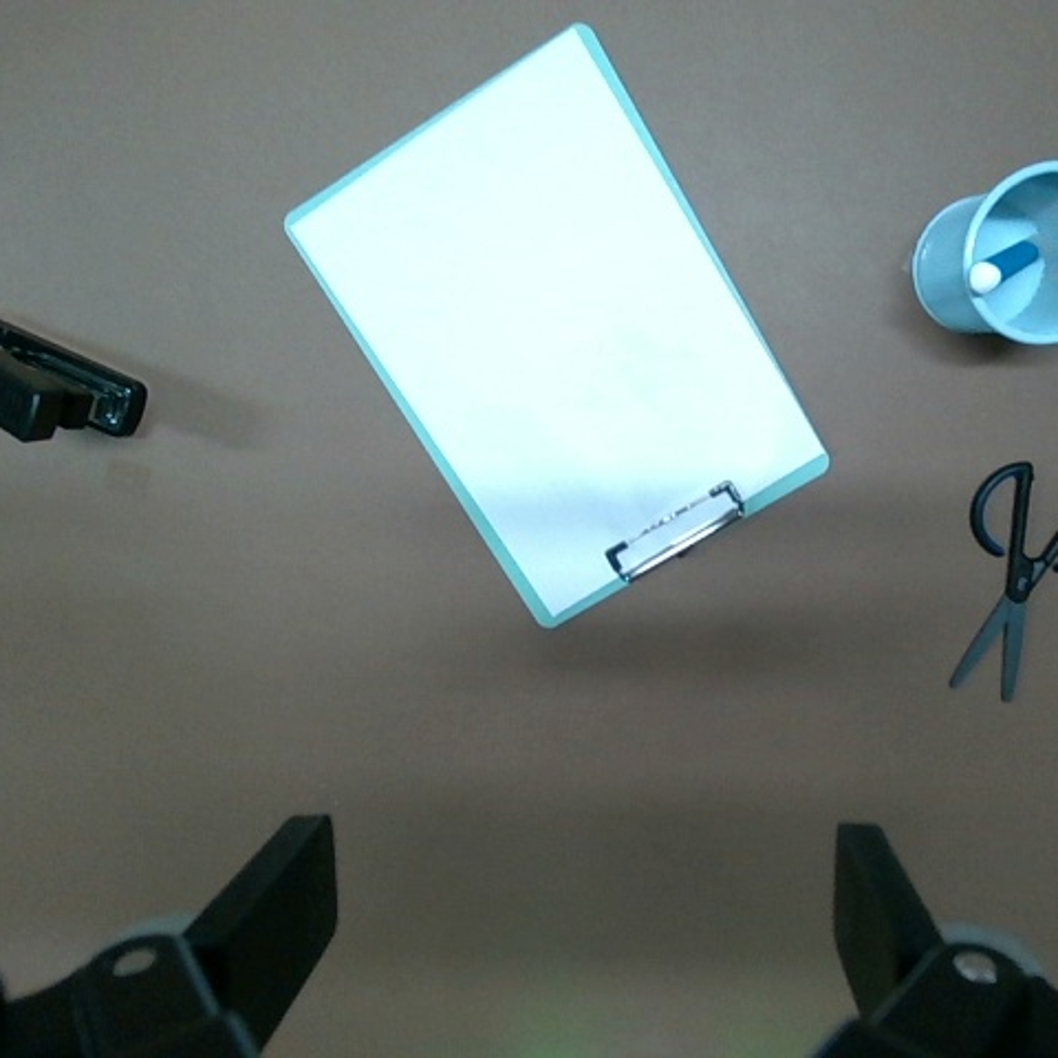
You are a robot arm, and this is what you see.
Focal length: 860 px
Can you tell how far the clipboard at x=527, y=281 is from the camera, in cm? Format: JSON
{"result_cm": 53.2}

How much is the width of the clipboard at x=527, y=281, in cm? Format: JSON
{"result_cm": 22.2}

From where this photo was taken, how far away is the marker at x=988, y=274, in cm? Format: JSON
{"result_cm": 41.7}

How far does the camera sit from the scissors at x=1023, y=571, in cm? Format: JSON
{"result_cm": 56.1}

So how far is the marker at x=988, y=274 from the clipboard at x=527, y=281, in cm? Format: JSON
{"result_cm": 27.0}

